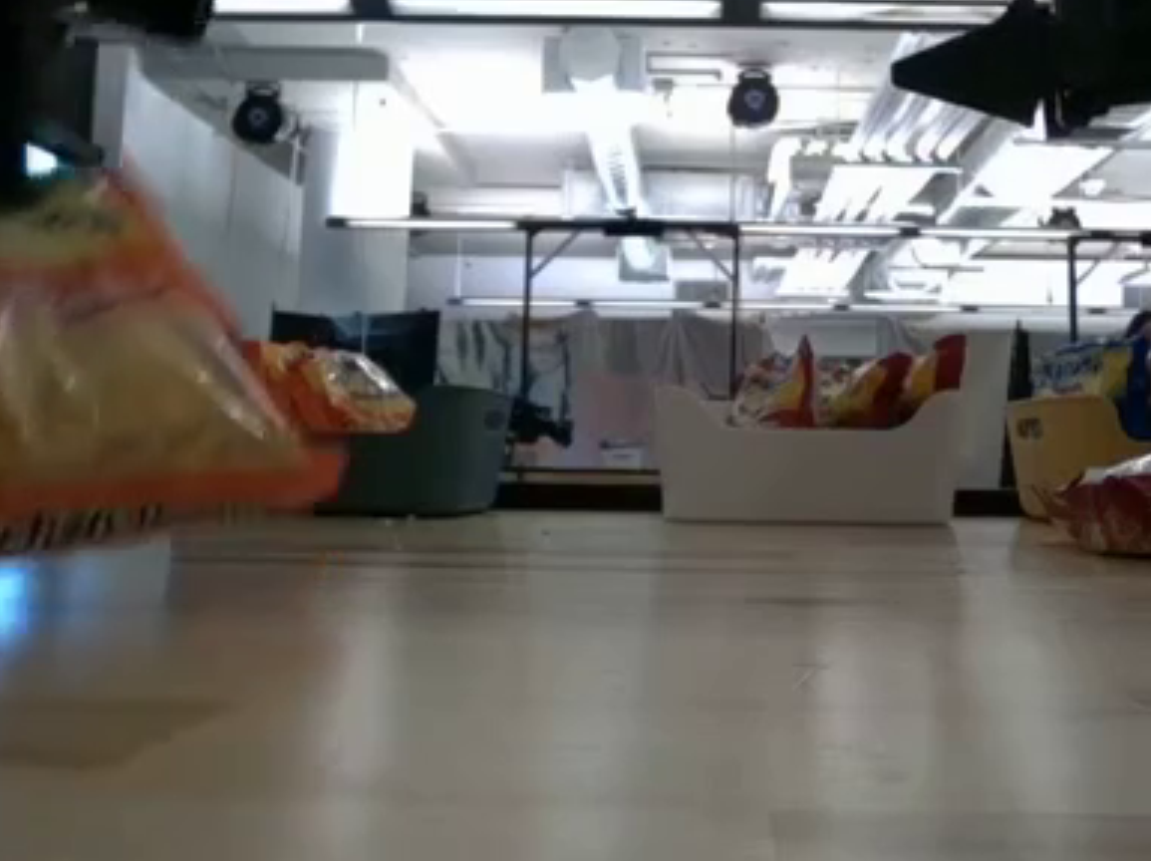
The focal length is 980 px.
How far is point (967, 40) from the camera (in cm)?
48.4
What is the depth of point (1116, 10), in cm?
39.5
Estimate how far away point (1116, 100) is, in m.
0.47
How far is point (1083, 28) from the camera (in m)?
0.40
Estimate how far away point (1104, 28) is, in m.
0.39
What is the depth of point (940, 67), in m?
0.49
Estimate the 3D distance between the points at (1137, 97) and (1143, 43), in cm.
2.8
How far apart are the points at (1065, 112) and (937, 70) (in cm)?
11.9
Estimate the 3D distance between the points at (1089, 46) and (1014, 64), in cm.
8.5
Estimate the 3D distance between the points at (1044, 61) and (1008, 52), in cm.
2.8
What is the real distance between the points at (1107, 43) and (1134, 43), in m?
0.07
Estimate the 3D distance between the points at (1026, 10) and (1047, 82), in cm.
3.4
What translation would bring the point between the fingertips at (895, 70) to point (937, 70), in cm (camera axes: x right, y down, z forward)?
1.8, 0.5, -1.6
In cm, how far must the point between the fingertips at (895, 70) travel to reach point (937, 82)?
2.6
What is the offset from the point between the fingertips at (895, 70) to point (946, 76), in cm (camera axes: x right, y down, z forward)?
2.2, 0.9, -1.8
